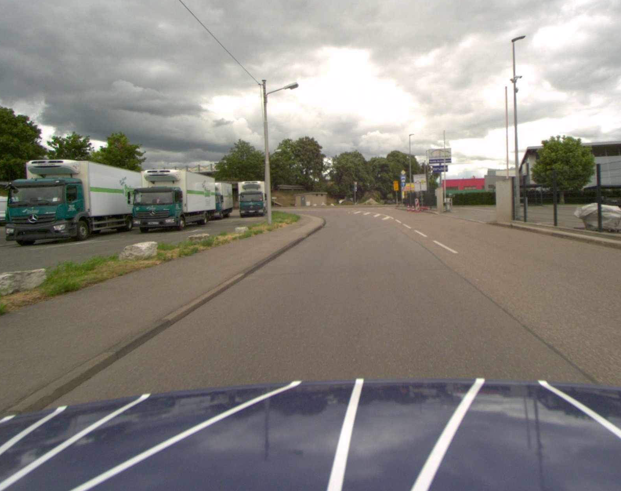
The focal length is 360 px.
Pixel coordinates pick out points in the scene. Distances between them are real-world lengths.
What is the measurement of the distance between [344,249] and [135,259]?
6.29m

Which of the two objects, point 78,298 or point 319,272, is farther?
point 319,272

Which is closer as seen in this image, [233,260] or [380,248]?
[233,260]

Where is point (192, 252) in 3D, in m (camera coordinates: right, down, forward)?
(-3.21, 0.15, 10.84)

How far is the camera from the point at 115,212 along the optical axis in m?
22.4

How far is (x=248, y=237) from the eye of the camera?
50.8 ft

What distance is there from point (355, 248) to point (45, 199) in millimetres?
15836

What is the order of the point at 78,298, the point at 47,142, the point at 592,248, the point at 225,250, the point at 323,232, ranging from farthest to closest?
the point at 47,142, the point at 323,232, the point at 225,250, the point at 592,248, the point at 78,298

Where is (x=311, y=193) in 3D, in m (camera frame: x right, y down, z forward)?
(0.92, -11.35, 78.00)

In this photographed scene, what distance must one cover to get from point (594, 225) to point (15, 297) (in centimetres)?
1454

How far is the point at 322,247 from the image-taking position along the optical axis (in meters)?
13.4

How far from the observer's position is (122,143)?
54955 millimetres

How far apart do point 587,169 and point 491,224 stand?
3236 centimetres

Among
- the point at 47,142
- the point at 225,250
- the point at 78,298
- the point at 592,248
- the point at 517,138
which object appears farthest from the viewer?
the point at 47,142

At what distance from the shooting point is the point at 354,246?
13159mm

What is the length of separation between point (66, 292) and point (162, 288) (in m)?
1.42

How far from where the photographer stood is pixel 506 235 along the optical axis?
41.9 feet

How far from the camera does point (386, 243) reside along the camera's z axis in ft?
42.1

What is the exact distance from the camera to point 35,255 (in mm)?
14616

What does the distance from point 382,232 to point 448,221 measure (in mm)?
6449

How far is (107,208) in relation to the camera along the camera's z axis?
70.7ft

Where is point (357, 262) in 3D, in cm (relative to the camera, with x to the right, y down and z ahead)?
(130, 44, 925)

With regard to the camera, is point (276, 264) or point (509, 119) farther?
point (509, 119)
